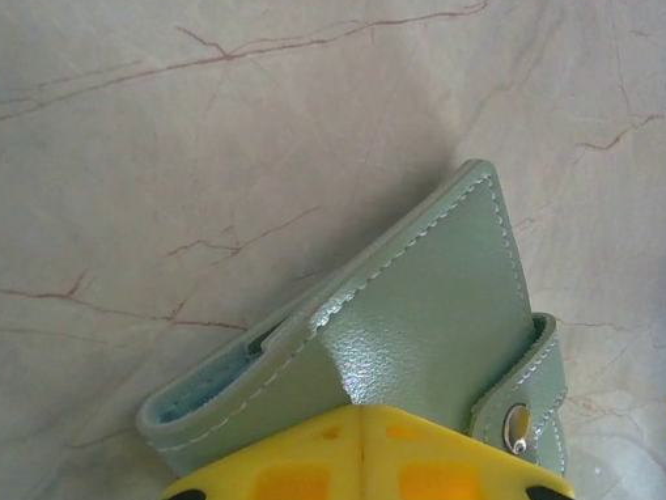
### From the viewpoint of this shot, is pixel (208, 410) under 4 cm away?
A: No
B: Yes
A

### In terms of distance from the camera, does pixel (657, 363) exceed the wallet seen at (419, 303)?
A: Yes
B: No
A

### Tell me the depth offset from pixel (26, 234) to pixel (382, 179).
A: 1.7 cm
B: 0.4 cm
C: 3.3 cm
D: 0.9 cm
C

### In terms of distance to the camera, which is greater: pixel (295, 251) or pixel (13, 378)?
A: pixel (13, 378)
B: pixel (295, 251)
B

